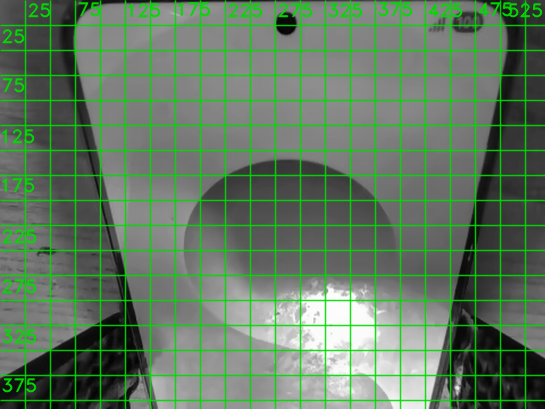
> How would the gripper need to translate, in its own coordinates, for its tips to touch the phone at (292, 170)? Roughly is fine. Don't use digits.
right by one millimetre, up by forty-eight millimetres, back by eight millimetres
